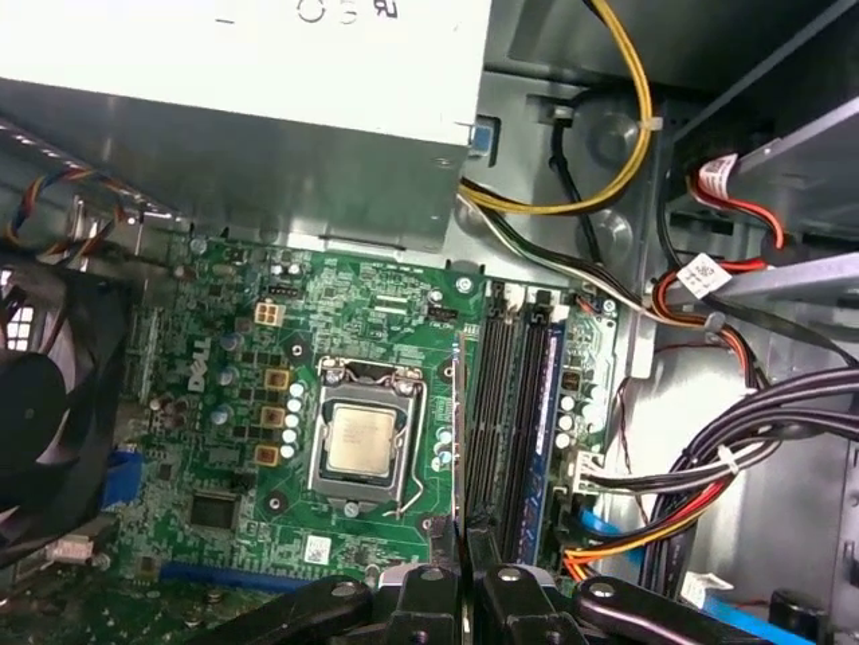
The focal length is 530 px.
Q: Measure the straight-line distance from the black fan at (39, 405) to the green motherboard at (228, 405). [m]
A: 0.098 m
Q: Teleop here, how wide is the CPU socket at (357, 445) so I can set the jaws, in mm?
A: 47 mm
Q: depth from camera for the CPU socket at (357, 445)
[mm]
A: 254 mm
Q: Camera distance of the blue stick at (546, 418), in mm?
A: 236 mm
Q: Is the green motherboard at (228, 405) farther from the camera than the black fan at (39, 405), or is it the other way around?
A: The green motherboard
